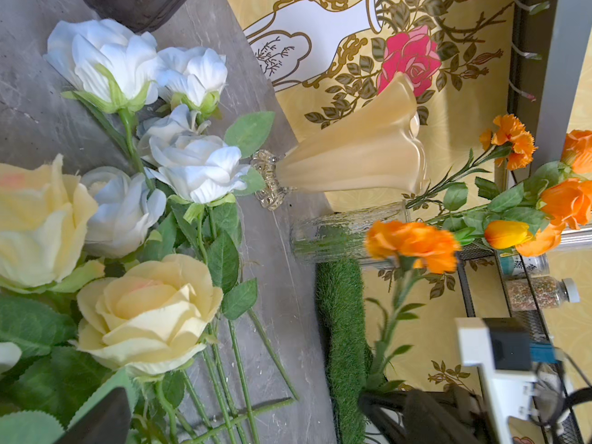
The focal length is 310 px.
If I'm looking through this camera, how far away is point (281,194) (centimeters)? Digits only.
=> 49.6
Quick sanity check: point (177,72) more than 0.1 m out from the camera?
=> yes
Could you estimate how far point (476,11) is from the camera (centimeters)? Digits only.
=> 51.4
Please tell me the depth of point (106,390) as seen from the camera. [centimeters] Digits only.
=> 14.0
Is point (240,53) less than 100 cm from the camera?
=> yes
